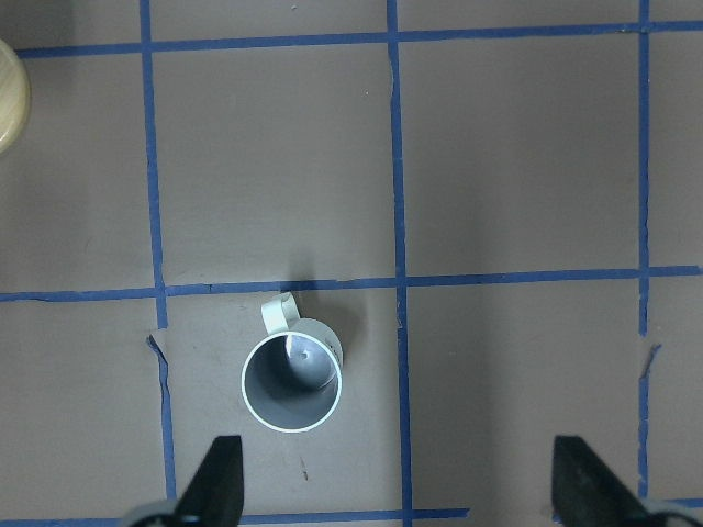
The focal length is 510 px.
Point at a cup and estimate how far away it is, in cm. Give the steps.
Pixel: (291, 372)
Edge pixels: (277, 429), (311, 319)
Size in pixels = sqrt((311 - 277)^2 + (429 - 319)^2) = 115 px
True size ≈ 10.5 cm
Depth = focal length * true size / size in pixels = 510 * 10.5 / 115 = 46.6 cm
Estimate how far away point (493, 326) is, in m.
0.504
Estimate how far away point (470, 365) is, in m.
0.507
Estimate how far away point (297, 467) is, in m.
0.515
